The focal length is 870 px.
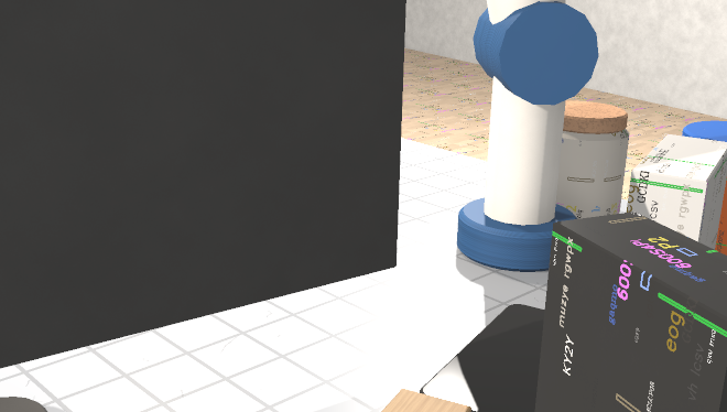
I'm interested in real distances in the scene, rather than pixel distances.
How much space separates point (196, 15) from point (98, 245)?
0.12 meters

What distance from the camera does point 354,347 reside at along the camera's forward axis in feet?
1.94

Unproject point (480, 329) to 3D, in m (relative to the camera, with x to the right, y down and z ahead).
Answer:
(0.083, 0.088, 0.618)

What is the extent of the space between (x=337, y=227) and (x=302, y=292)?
183 millimetres

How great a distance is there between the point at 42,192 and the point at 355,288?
1.063 feet

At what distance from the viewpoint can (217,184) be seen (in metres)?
0.45

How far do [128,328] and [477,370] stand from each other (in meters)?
0.22

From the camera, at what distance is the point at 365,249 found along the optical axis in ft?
1.70

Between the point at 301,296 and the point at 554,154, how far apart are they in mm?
238

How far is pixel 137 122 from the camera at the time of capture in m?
0.41

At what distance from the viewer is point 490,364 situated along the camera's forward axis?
0.55 m

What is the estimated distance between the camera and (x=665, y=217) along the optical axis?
1.364 feet

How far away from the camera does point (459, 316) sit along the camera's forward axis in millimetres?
638

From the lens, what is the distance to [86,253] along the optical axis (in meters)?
0.42

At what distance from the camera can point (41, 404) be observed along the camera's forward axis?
50.1cm

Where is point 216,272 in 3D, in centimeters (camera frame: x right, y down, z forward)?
(-7.7, 3.5, 46.3)

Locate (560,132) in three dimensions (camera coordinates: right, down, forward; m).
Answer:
(0.162, -0.060, 0.716)
